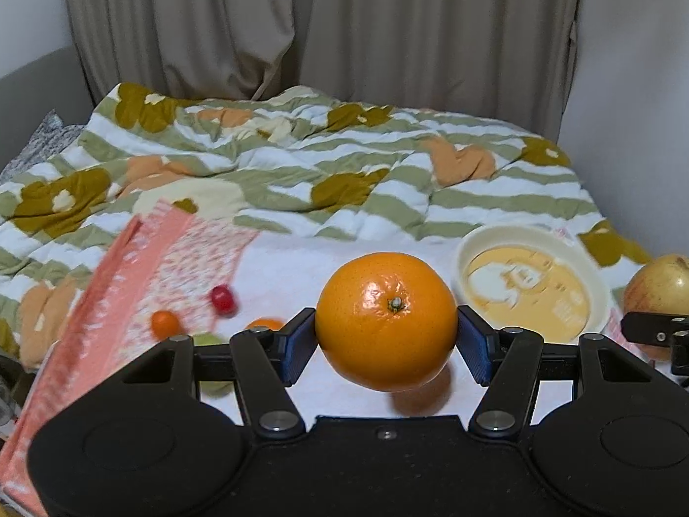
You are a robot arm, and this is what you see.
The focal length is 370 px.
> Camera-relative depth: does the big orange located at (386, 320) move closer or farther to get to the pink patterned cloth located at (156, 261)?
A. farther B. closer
A
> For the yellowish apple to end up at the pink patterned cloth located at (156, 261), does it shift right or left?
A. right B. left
B
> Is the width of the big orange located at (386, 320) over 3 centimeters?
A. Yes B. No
A
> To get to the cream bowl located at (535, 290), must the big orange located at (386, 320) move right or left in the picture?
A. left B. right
B
